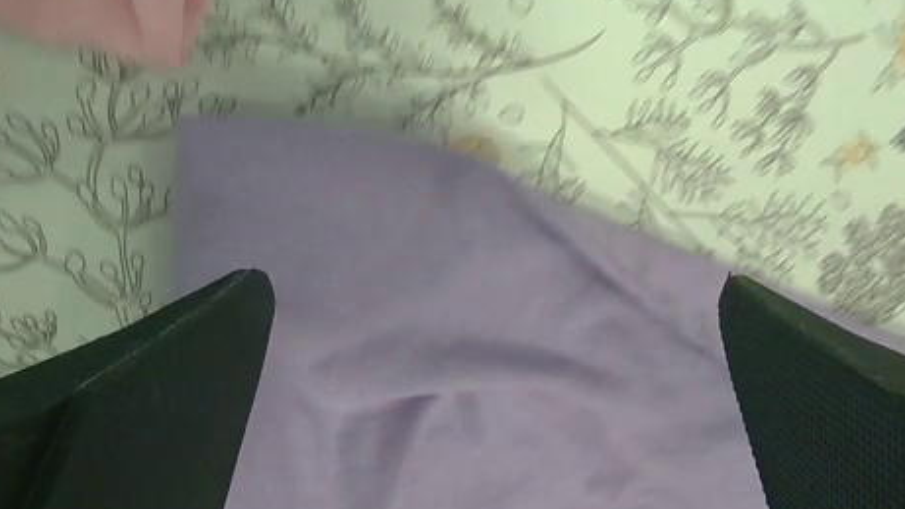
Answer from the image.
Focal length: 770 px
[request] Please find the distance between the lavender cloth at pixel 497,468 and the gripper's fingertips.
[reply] About 121 millimetres.
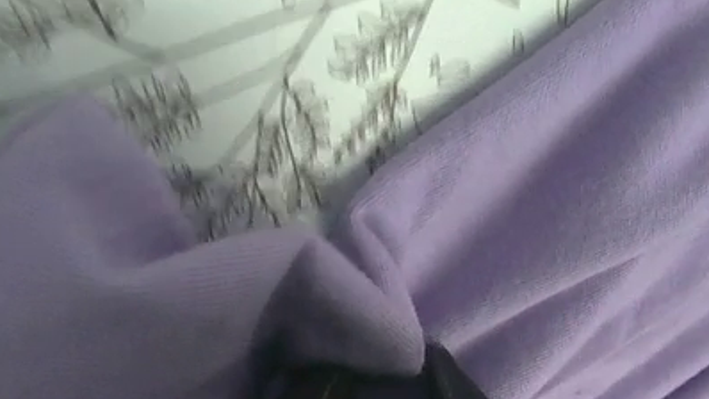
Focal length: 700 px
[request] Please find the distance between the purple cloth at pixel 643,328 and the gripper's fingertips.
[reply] About 82 millimetres.
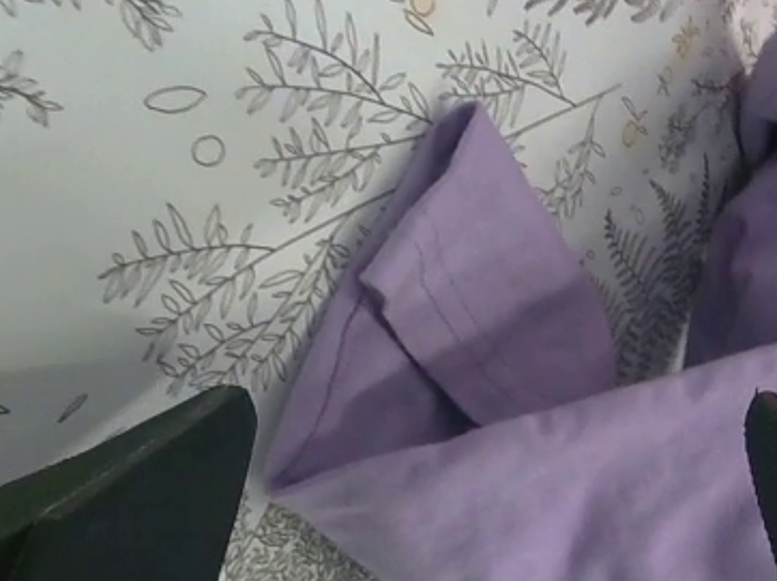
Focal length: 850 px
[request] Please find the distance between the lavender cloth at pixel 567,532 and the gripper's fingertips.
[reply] About 59 millimetres.
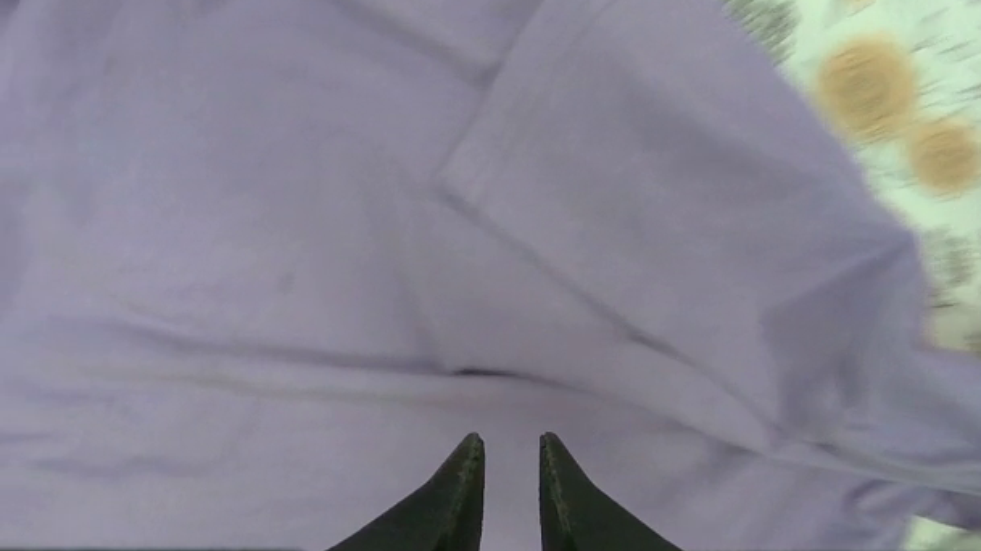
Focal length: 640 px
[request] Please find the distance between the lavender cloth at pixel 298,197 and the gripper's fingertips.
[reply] About 172 millimetres.
